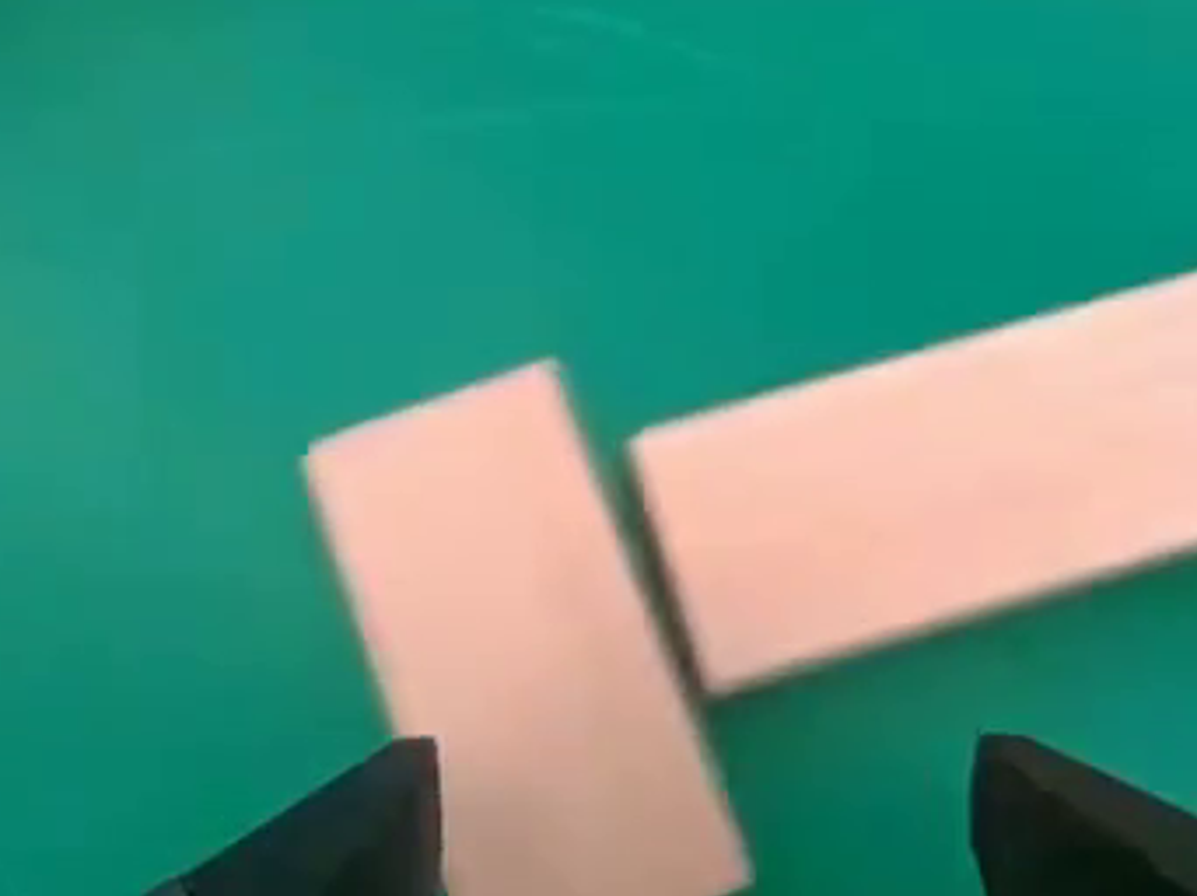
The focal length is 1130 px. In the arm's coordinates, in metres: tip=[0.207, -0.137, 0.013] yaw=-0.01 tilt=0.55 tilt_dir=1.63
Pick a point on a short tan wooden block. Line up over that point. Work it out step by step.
Short tan wooden block: pixel (523, 666)
Going straight down, the gripper lands at: (706, 780)
Error right in the picture ~ -0.017 m
Error up in the picture ~ 0.011 m
Picture right, in the arm's axes = (cos(yaw), sin(yaw)) = (cos(-0.01), sin(-0.01)) = (1.000, -0.010)
Picture up, in the arm's axes = (-sin(yaw), cos(yaw)) = (0.010, 1.000)
Move = error right * picture right + error up * picture up = -0.017 * (1.000, -0.010) + 0.011 * (0.010, 1.000) = (-0.017, 0.011) m
Goal = tip + move = (0.207, -0.137) + (-0.017, 0.011) = (0.190, -0.126) m
Distance to move = sqrt((-0.017)**2 + 0.011**2) = 0.02025 m
Lined up before moving (within 0.02 m)? 0.02025 >= 0.02, so no
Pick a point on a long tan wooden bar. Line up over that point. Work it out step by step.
Long tan wooden bar: pixel (1163, 421)
Going straight down, the gripper lands at: (706, 780)
Error right in the picture ~ 0.047 m
Error up in the picture ~ 0.035 m
Picture right, in the arm's axes = (cos(yaw), sin(yaw)) = (cos(-0.01), sin(-0.01)) = (1.000, -0.010)
Picture up, in the arm's axes = (-sin(yaw), cos(yaw)) = (0.010, 1.000)
Move = error right * picture right + error up * picture up = 0.047 * (1.000, -0.010) + 0.035 * (0.010, 1.000) = (0.047, 0.035) m
Goal = tip + move = (0.207, -0.137) + (0.047, 0.035) = (0.254, -0.102) m
Distance to move = sqrt(0.047**2 + 0.035**2) = 0.059 m
Lined up before moving (within 0.02 m)? 0.059 >= 0.02, so no
